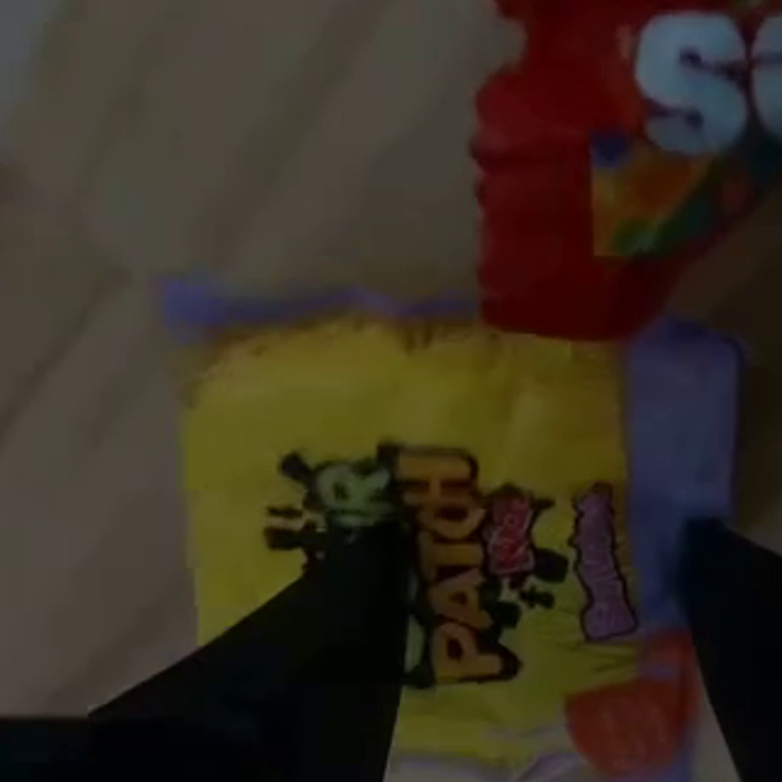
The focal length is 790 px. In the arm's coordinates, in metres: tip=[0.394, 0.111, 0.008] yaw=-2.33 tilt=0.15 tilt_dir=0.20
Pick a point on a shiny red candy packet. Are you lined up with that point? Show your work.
Shiny red candy packet: pixel (676, 81)
Going straight down, the gripper lands at: (555, 566)
Error right in the image ≈ 0.009 m
Error up in the image ≈ 0.057 m
Image right, in the arm's axes = (cos(yaw), sin(yaw)) = (cos(-2.33), sin(-2.33)) = (-0.688, -0.725)
Image up, in the arm's axes = (-sin(yaw), cos(yaw)) = (0.725, -0.688)
Move = error right * image right + error up * image up = 0.009 * (-0.688, -0.725) + 0.057 * (0.725, -0.688) = (0.035, -0.046) m
Goal = tip + move = (0.394, 0.111) + (0.035, -0.046) = (0.429, 0.065) m
Length of the move = sqrt(0.035^2 + (-0.046)^2) = 0.058 m
Lined up (within 0.02 m)? 0.058 >= 0.02, so no
